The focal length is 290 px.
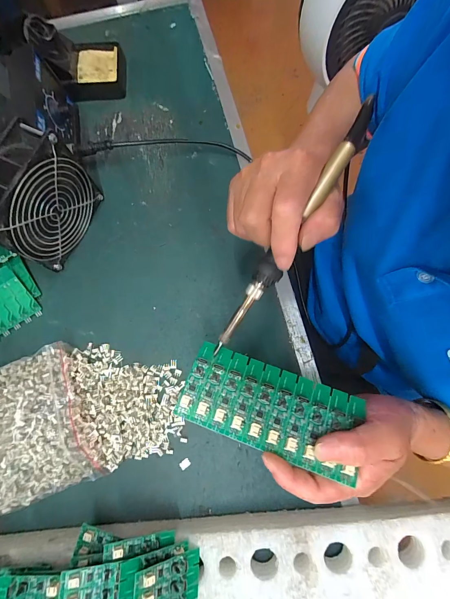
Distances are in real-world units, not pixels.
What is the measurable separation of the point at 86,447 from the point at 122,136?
398 mm

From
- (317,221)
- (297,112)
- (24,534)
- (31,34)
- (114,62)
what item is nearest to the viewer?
(317,221)

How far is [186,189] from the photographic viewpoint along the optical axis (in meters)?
0.394

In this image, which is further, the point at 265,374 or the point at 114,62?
the point at 114,62

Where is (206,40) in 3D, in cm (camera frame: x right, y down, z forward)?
(-2.8, -38.9, 43.5)

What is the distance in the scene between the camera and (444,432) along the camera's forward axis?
24.7cm

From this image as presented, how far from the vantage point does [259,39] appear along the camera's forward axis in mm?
1342

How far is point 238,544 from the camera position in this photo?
0.278 metres

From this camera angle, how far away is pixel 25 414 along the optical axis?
0.297 metres

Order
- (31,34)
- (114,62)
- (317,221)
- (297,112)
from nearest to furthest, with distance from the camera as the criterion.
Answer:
(317,221) < (31,34) < (114,62) < (297,112)

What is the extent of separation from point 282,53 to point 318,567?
178.1 cm

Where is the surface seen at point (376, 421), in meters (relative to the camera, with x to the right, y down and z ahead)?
(0.111, 0.089, 0.213)

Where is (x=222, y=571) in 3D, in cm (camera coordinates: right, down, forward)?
(-0.3, 25.8, 27.5)

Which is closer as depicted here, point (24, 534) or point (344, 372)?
point (24, 534)

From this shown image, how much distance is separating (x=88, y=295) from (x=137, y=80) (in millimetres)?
327

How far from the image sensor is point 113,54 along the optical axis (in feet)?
1.349

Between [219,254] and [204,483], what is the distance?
0.267 m

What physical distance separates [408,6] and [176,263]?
533 mm

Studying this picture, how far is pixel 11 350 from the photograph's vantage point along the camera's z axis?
35.0cm

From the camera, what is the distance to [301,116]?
130.1 centimetres

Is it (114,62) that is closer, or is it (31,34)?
(31,34)

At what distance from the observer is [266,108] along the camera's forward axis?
53.02 inches

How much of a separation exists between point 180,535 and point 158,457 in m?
0.074
